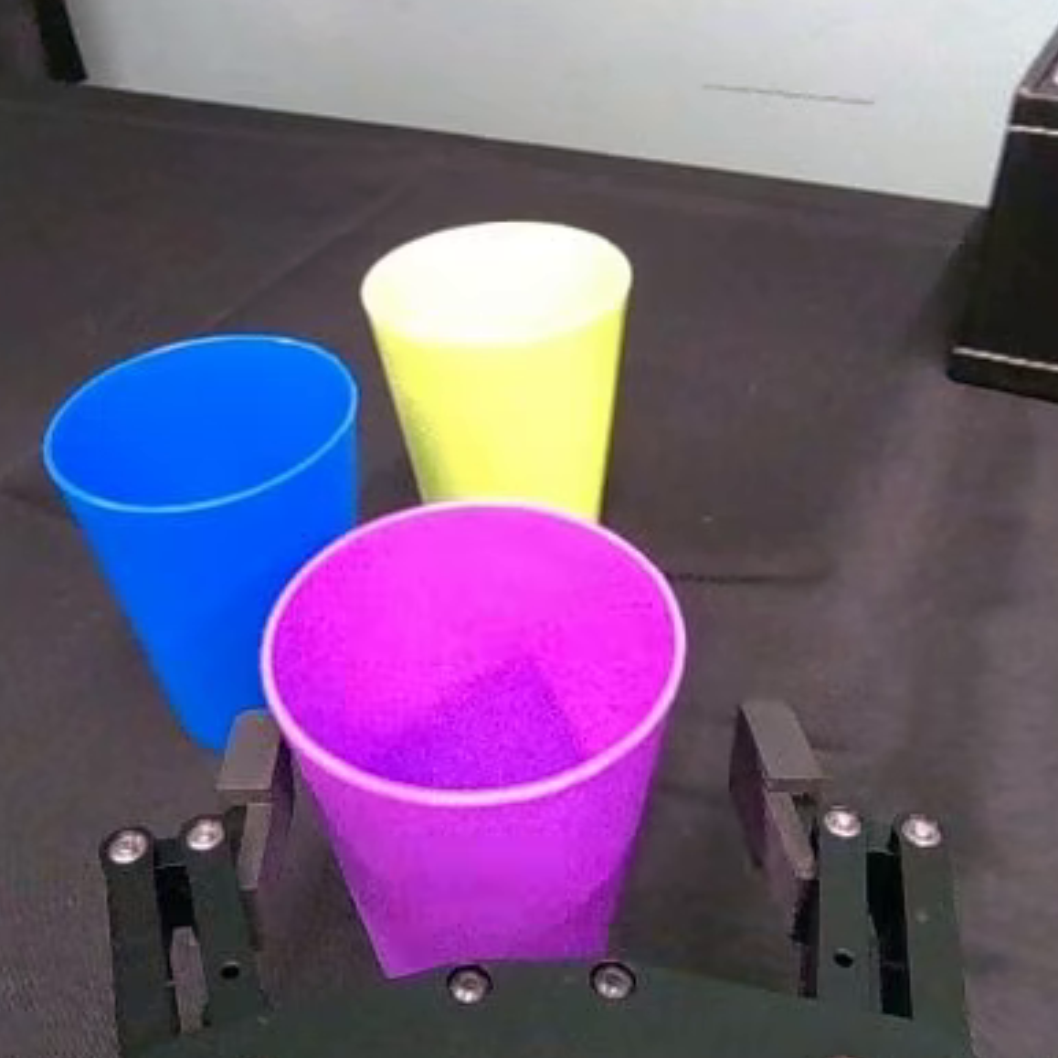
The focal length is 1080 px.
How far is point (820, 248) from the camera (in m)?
0.44
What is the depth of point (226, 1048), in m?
0.12
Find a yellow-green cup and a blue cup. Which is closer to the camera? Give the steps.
Yellow-green cup: pixel (497, 316), depth: about 28.9 cm
Blue cup: pixel (204, 467), depth: about 25.8 cm
Comparison: 25.8 < 28.9
Answer: blue cup
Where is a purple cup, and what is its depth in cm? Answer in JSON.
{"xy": [472, 661], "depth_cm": 20.2}
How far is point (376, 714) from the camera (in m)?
0.20
